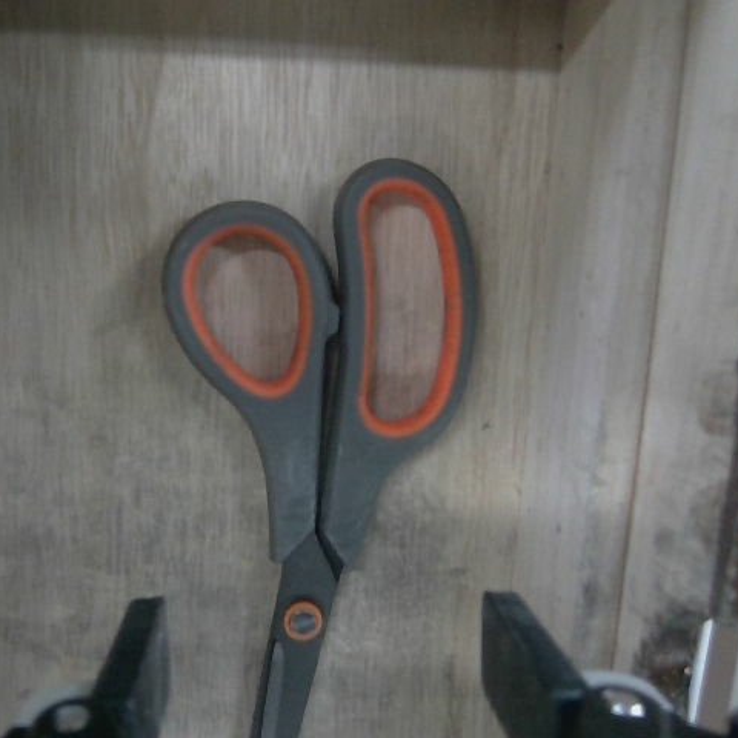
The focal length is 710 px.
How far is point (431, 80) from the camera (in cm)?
17.3
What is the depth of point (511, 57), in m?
0.173
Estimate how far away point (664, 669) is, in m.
0.149
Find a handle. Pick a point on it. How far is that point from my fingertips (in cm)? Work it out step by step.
Where the fingertips would meet: at (322, 628), depth ~ 16.0 cm
Handle: at (366, 446), depth ~ 18.1 cm
Forward = object depth - fingertip depth = 18.1 - 16.0 = 2.1 cm
Right of the fingertips ~ 1.3 cm
Down from the fingertips ~ -3.9 cm
Total distance = sqrt(forward**2 + right**2 + down**2) = sqrt(2.1**2 + 1.3**2 + (-3.9)**2) = 4.6 cm
